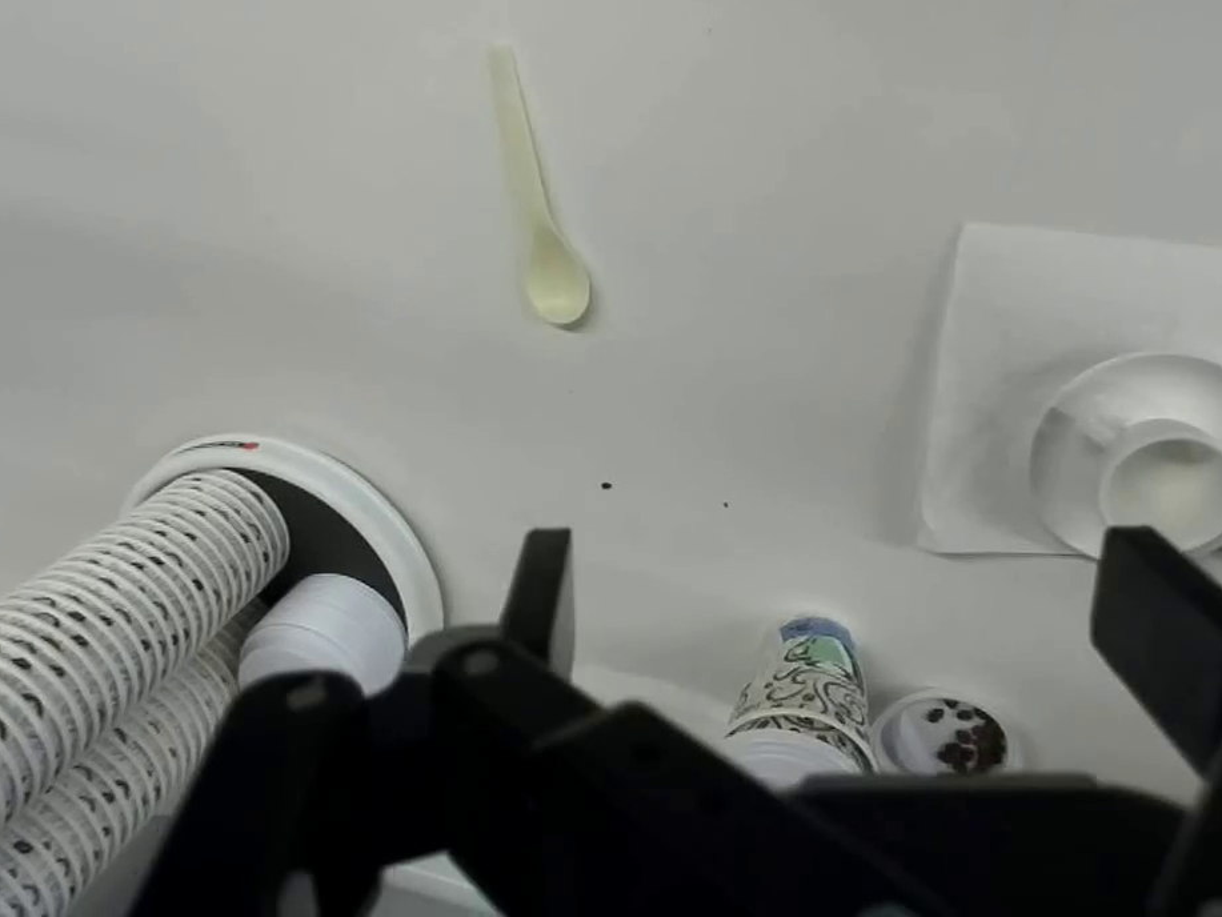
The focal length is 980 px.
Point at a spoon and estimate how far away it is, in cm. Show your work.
Position in the image: (536, 204)
Endpoints: (493, 99), (571, 328)
Apparent size = √((571 - 493)² + (328 - 99)²) = 242 px
Actual size ≈ 12.7 cm
Depth = focal length × actual size / apparent size = 980 × 12.7 / 242 = 51.4 cm
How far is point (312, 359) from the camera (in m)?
0.601
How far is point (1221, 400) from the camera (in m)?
0.470
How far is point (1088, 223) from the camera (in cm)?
47.1
